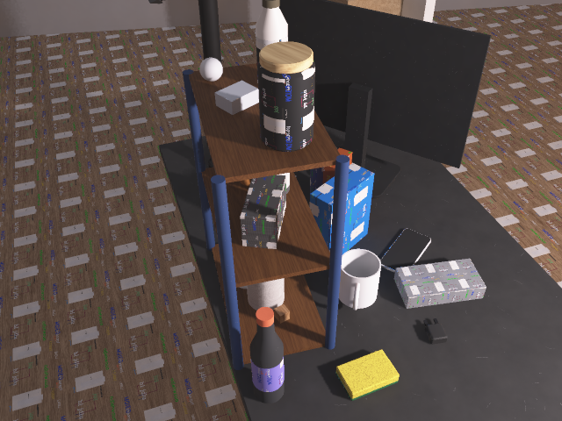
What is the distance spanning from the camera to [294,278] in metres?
1.306

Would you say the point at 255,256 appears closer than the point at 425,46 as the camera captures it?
Yes

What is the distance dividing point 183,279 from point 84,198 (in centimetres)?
77.5

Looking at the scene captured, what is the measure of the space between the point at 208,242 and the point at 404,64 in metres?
0.633

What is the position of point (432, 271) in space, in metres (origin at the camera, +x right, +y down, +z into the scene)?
(0.341, 0.138, 1.278)

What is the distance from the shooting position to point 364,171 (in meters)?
1.310

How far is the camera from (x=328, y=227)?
1265 mm

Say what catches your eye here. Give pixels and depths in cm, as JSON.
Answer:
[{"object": "ball", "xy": [211, 69], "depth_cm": 103.1}, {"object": "mug", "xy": [358, 287], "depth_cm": 118.5}]

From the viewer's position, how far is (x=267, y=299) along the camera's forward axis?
1.206 metres

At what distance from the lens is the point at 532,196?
2737 millimetres

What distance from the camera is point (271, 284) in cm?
117.9

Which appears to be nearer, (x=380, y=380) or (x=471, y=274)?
(x=380, y=380)

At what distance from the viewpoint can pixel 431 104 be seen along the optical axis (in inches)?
53.76

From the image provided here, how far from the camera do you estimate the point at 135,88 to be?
3614 mm

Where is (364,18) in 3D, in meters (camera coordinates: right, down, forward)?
(0.197, -0.451, 1.333)

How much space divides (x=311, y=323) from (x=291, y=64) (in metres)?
0.614

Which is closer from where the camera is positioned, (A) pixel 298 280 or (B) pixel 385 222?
(A) pixel 298 280

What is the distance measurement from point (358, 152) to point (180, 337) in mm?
1057
